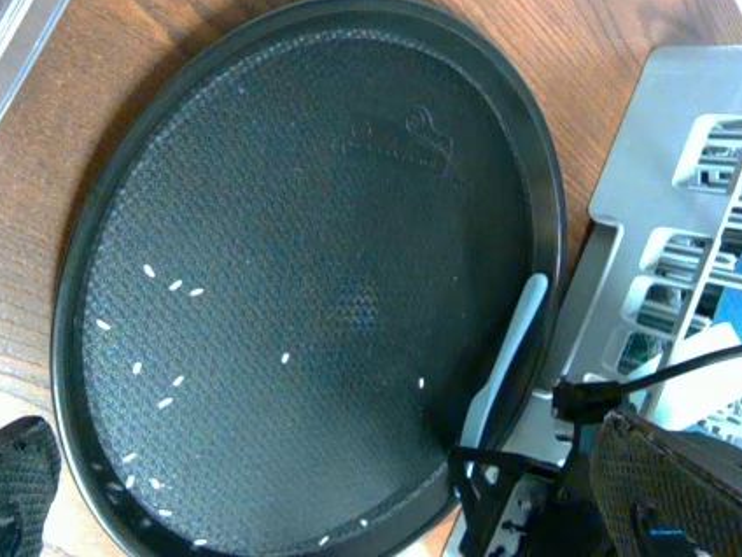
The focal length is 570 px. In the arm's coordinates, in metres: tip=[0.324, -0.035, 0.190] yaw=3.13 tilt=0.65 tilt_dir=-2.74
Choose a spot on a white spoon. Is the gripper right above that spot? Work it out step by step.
White spoon: pixel (518, 323)
Going straight down, the gripper lands at: (74, 242)
Error right in the image ≈ 0.307 m
Error up in the image ≈ -0.095 m
Image right, in the arm's axes = (cos(yaw), sin(yaw)) = (cos(3.13), sin(3.13)) = (-1.000, 0.012)
Image up, in the arm's axes = (-sin(yaw), cos(yaw)) = (-0.012, -1.000)
Move = error right × image right + error up × image up = 0.307 × (-1.000, 0.012) + (-0.095) × (-0.012, -1.000) = (-0.306, 0.099) m
Target = tip + move = (0.324, -0.035) + (-0.306, 0.099) = (0.018, 0.064) m
Length of the move = √((-0.306)² + 0.099²) = 0.322 m
Lined up (within 0.02 m)? 0.322 ≥ 0.02, so no
